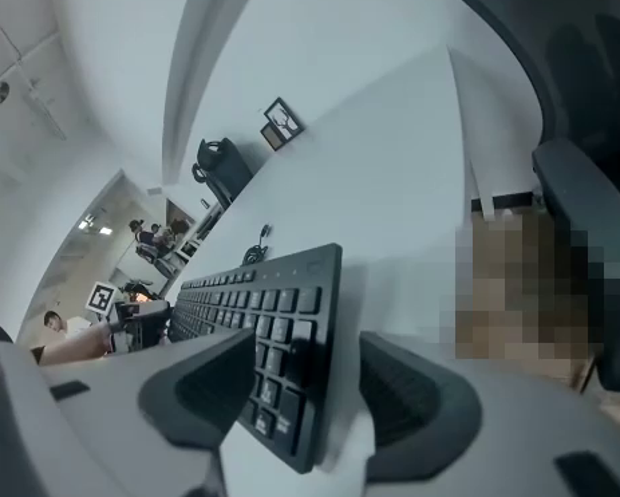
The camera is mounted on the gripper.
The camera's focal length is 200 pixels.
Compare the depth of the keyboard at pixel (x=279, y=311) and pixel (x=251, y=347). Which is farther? the keyboard at pixel (x=279, y=311)
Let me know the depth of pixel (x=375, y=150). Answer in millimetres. ~233 mm
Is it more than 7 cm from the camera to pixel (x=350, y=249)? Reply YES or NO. YES
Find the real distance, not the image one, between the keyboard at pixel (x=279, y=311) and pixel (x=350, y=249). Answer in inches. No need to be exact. ~3 in
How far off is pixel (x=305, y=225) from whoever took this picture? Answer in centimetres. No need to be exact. ~24 cm
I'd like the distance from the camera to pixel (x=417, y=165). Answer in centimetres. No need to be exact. ~16 cm
